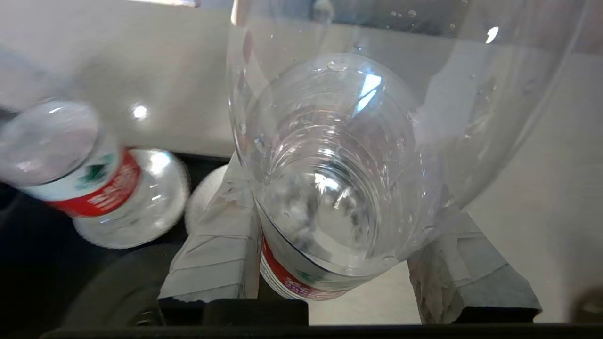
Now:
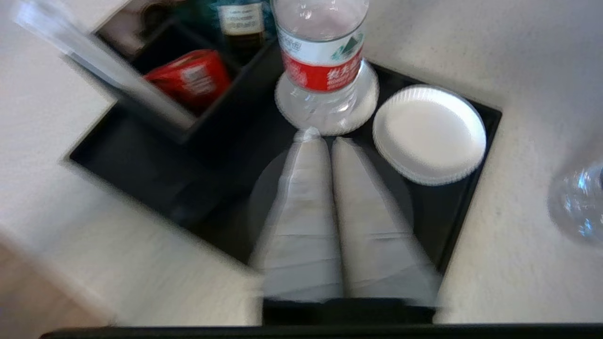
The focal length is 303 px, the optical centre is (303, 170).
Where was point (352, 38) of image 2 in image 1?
[91, 166]
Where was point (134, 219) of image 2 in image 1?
out of view
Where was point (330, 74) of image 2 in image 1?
[91, 200]
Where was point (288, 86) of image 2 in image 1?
hidden
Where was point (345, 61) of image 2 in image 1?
[102, 184]
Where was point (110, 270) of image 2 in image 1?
out of view
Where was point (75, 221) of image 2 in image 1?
out of view
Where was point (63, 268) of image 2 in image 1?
out of view
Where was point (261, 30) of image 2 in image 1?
hidden
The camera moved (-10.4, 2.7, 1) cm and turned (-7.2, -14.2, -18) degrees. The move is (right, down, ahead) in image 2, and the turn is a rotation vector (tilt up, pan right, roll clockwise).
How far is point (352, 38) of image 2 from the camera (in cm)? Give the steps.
In image 1: (91, 166)
Lens distortion: small
With the camera's turn undone = (91, 166) rotated by (7.2, 14.2, 18) degrees = (200, 83)
Disparity in x = 200 - 352 = -152 px
Pixels from centre = 200 - 303 = -103 px
Depth = (focal length * move right - pixels from centre * move ahead) / disparity = (303 * (-10.4) - (-103) * 1) / (-152) = (-3151.2 - (-103)) / (-152) = -3048.2 / (-152) = 20.1 cm
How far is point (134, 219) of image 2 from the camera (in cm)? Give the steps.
In image 1: out of view, so can't triangulate
Depth by eye ~ 27.0 cm
